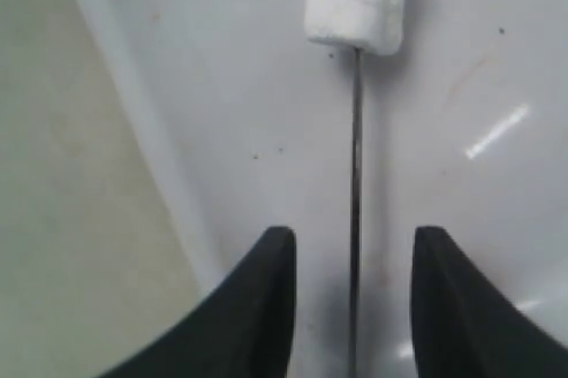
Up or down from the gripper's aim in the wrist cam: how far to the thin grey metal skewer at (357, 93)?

3.1 cm up

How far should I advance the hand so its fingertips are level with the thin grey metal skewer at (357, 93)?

2.5 cm

